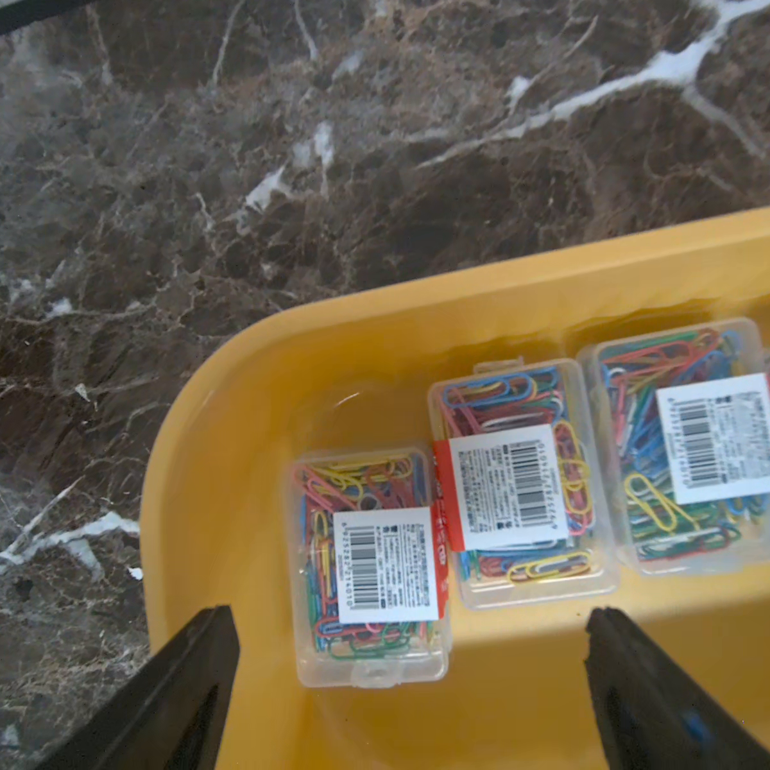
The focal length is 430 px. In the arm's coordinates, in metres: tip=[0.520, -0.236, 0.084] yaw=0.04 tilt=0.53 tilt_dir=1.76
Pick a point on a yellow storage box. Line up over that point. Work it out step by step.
Yellow storage box: pixel (226, 428)
Going straight down, the gripper lands at: (420, 562)
Error right in the image ~ -0.051 m
Error up in the image ~ 0.040 m
Image right, in the arm's axes = (cos(yaw), sin(yaw)) = (cos(0.04), sin(0.04)) = (0.999, 0.040)
Image up, in the arm's axes = (-sin(yaw), cos(yaw)) = (-0.040, 0.999)
Move = error right * image right + error up * image up = -0.051 * (0.999, 0.040) + 0.040 * (-0.040, 0.999) = (-0.053, 0.038) m
Target = tip + move = (0.520, -0.236) + (-0.053, 0.038) = (0.467, -0.198) m
Length of the move = sqrt((-0.053)**2 + 0.038**2) = 0.065 m
Lined up before the move (within 0.02 m)? 0.065 >= 0.02, so no
